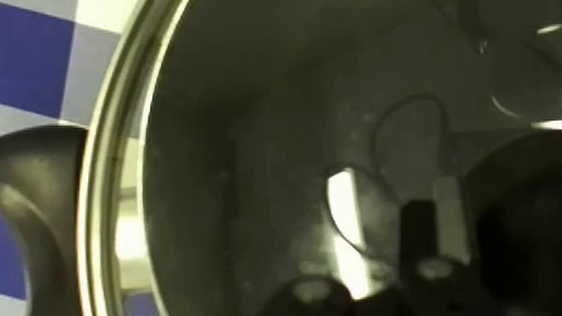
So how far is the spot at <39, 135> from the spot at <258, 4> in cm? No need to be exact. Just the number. 9
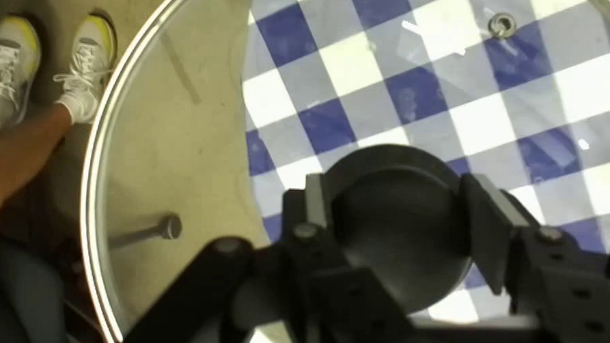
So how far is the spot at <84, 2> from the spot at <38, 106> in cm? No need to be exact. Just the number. 34
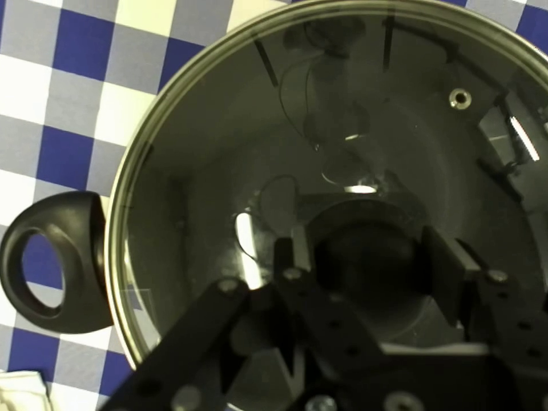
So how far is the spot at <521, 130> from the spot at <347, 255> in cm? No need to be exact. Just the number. 11
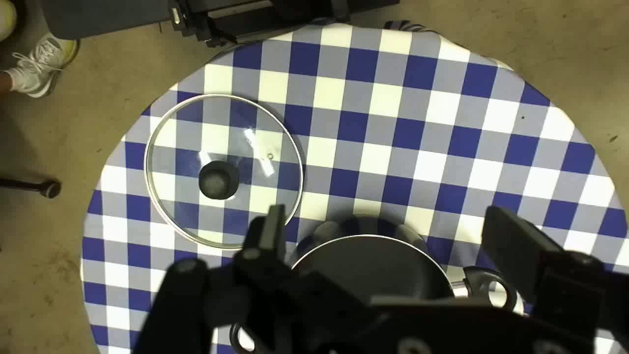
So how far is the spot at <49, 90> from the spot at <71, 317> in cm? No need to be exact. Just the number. 98
